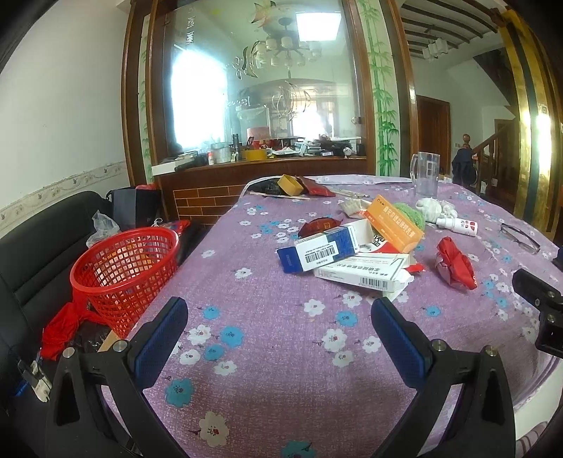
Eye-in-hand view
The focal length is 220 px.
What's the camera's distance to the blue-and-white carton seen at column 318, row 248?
About 25.3 centimeters.

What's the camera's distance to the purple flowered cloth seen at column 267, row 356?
About 16.2 centimeters.

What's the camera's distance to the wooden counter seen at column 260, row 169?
About 99.9 centimeters.

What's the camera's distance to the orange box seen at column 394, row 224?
About 29.7 centimeters.

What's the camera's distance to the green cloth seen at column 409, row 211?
About 31.3 centimeters.

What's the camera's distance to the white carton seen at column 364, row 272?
About 21.5 centimeters.

